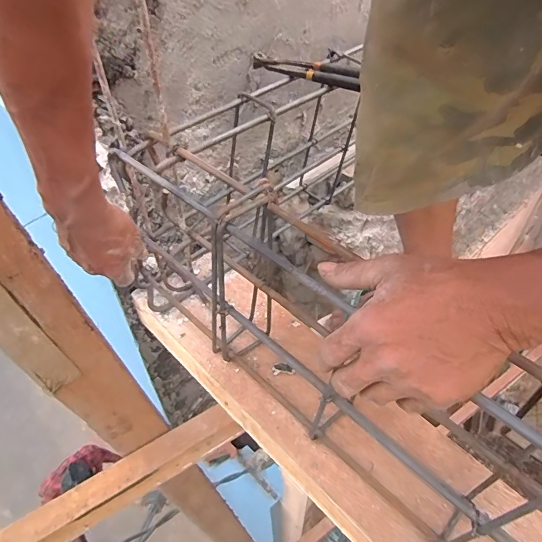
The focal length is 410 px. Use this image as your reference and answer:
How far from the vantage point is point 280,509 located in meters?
2.341

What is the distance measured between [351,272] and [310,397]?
0.255 meters

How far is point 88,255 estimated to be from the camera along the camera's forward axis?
445mm

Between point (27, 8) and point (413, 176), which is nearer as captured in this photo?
point (27, 8)

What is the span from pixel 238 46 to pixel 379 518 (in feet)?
2.143

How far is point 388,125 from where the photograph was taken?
16.10 inches

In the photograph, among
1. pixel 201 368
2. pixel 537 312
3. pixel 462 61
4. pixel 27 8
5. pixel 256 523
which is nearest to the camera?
pixel 537 312

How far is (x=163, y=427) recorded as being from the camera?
55.4 centimetres

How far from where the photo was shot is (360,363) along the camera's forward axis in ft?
0.896

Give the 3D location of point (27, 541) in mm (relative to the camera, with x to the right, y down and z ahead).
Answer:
(-277, 309, 473)

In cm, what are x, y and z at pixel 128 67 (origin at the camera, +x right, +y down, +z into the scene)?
(-17.9, -25.6, 53.7)

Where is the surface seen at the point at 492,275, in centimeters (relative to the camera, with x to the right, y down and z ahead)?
(13.6, 0.3, 24.9)

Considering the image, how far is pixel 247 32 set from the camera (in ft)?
2.097

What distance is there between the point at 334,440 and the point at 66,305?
1.043ft

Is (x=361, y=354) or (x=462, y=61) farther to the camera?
(x=462, y=61)

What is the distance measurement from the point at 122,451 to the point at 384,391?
0.402 m

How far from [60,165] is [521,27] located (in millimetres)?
402

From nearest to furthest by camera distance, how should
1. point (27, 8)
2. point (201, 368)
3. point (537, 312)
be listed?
point (537, 312) → point (27, 8) → point (201, 368)

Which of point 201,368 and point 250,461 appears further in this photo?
point 250,461

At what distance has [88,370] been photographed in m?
0.418

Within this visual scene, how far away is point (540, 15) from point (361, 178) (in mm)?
212

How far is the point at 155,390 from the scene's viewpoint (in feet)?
2.828

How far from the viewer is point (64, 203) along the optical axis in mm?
389
